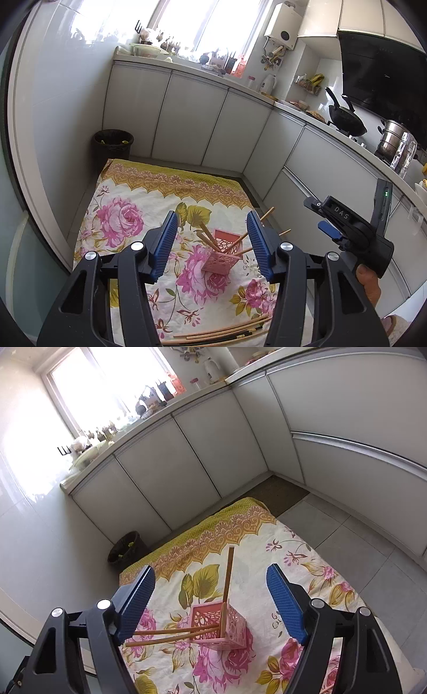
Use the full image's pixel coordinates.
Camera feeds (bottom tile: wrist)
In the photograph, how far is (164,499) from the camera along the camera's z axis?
110.2cm

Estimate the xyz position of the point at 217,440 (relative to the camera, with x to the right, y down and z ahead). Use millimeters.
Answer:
(22, -486, 1027)

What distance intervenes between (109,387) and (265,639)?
1.992 meters

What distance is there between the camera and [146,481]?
1009mm

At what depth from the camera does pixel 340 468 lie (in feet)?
1.879

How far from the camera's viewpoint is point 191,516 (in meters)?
1.215

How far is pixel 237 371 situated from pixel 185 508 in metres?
0.892

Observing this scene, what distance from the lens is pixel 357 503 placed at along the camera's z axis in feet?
1.889

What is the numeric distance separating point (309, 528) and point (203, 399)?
91.9cm

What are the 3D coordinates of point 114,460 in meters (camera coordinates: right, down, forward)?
(-0.573, -0.348, 0.888)

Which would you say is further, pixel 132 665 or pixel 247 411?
pixel 247 411

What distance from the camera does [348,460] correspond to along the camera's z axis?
500mm

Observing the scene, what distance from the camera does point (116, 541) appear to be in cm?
111.1

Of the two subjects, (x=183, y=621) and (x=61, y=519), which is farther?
(x=61, y=519)

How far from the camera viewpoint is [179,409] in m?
0.873

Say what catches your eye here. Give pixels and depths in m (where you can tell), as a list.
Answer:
- pink perforated holder (218,627)
- floral cloth (299,556): 0.384 m
- black waste bin (125,546)

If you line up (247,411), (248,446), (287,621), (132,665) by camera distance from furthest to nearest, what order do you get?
(248,446), (247,411), (132,665), (287,621)

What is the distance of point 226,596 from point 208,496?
38.04 inches
